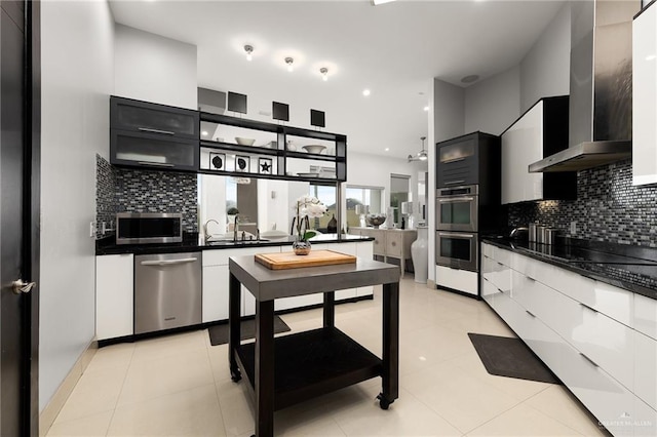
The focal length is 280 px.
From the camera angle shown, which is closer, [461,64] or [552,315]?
[552,315]

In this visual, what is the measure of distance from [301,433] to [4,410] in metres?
1.27

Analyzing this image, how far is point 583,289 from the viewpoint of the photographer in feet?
5.44

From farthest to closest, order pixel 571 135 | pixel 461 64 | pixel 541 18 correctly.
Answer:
1. pixel 461 64
2. pixel 541 18
3. pixel 571 135

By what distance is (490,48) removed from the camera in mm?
3670

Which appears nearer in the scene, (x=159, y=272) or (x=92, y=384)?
(x=92, y=384)

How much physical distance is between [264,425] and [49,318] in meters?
1.30

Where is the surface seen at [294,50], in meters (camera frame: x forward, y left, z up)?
(3.62, 0.44, 2.15)

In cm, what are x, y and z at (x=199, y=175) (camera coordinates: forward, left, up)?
(359, 163, 54)

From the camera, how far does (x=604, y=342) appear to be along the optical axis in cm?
148

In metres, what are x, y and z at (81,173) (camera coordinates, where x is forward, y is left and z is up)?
(2.03, 1.77, 0.32)

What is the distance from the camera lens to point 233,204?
384 centimetres

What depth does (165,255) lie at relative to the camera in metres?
2.69

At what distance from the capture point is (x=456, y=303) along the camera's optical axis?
3758 mm

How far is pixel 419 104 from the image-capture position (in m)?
5.43

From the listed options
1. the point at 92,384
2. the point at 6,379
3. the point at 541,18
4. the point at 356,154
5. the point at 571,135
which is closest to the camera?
the point at 6,379

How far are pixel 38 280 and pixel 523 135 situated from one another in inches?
167

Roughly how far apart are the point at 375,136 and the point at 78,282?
6718 mm

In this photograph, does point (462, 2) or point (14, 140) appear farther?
point (462, 2)

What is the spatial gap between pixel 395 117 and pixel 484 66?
216cm

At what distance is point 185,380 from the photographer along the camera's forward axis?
201 cm

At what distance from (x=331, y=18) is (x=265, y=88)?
1.93 meters

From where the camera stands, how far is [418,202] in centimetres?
938
